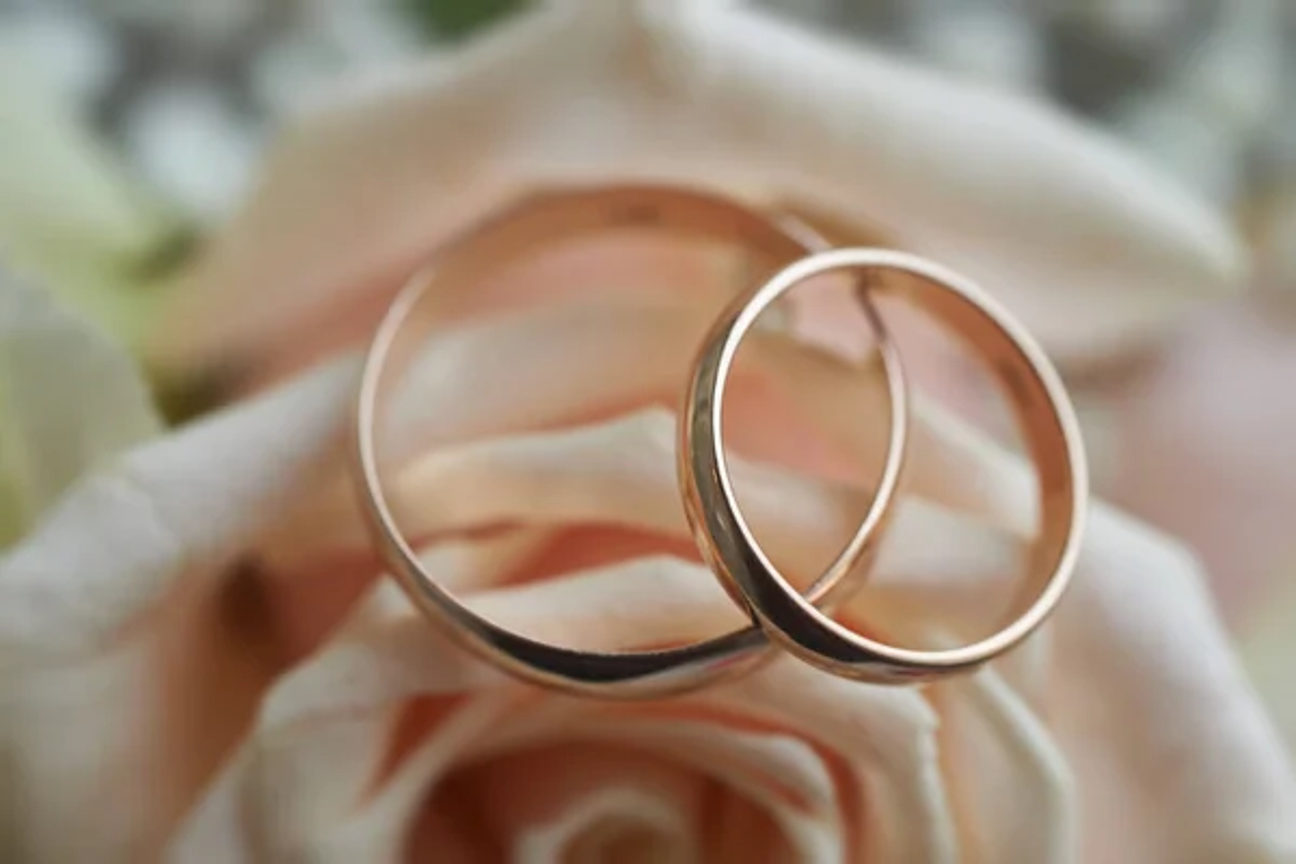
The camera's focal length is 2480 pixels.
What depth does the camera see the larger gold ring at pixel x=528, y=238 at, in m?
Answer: 0.117 m
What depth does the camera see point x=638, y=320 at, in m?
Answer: 0.105 m
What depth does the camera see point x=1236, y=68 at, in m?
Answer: 0.144 m
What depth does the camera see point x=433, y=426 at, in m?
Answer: 0.106 m
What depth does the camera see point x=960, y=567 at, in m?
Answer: 0.102 m
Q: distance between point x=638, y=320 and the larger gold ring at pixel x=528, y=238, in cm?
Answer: 1.3 cm
